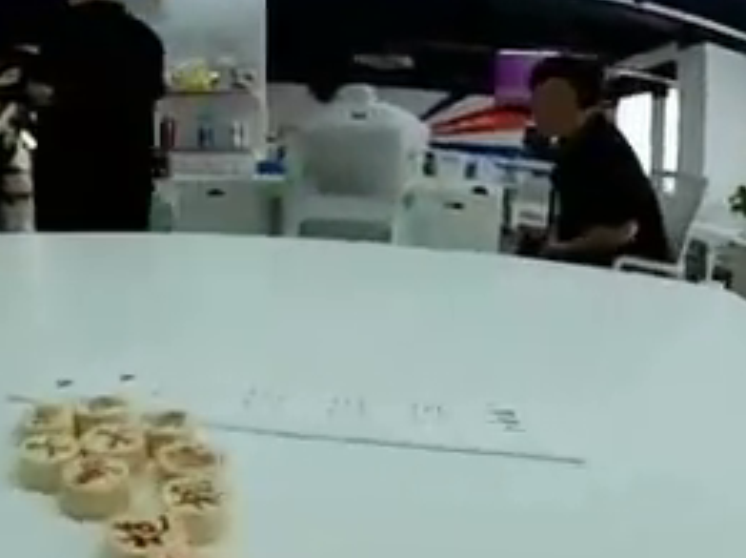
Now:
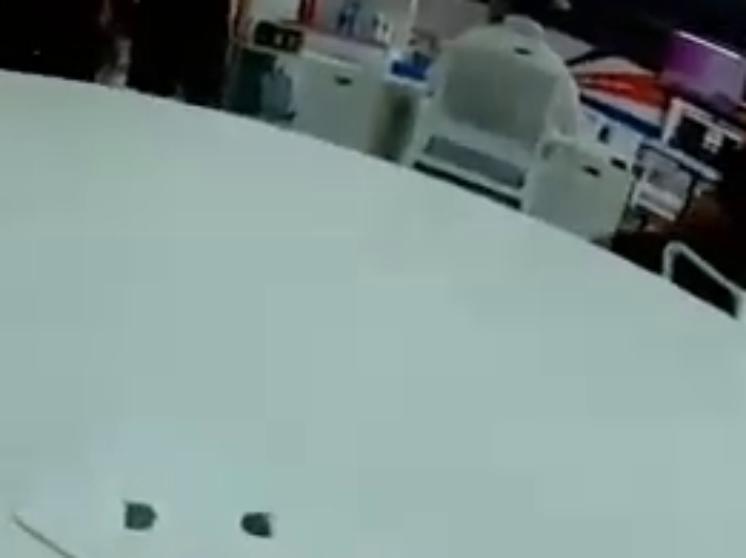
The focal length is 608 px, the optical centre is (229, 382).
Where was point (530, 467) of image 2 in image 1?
[305, 343]
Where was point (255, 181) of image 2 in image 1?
[127, 264]
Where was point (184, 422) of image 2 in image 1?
[89, 358]
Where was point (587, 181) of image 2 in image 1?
[453, 216]
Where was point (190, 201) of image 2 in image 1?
[82, 282]
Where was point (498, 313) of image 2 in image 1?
[301, 290]
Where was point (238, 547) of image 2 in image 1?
[122, 387]
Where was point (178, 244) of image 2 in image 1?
[77, 301]
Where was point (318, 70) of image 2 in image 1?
[190, 188]
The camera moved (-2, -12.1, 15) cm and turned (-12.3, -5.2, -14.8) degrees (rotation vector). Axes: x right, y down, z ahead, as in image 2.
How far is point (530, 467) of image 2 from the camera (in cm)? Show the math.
Match in image 1: (305, 343)
Lens distortion: too large to triangulate
Depth by eye ~ 21.8 cm
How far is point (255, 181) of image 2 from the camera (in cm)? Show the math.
Match in image 1: (127, 264)
Lens distortion: too large to triangulate
Depth by eye ~ 45.5 cm
